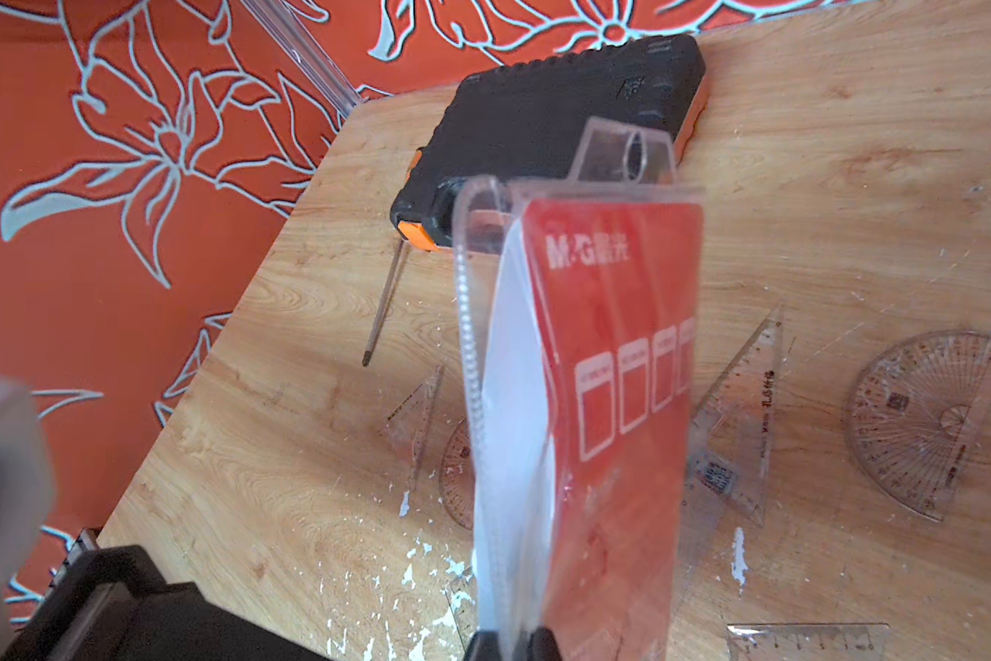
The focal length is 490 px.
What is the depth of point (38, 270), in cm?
59.2
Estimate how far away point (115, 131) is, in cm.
62.5
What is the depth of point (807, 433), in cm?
27.7
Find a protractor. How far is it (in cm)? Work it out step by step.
Location: (927, 422)
Edge pixels: (881, 489), (949, 329)
Apparent size = sqrt((949 - 881)^2 + (489 - 329)^2) = 174 px
True size: about 9.1 cm
Depth = focal length * true size / apparent size = 490 * 9.1 / 174 = 25.6 cm
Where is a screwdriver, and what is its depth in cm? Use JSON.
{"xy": [382, 310], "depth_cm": 52.9}
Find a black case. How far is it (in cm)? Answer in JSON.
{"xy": [561, 108], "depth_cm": 42.3}
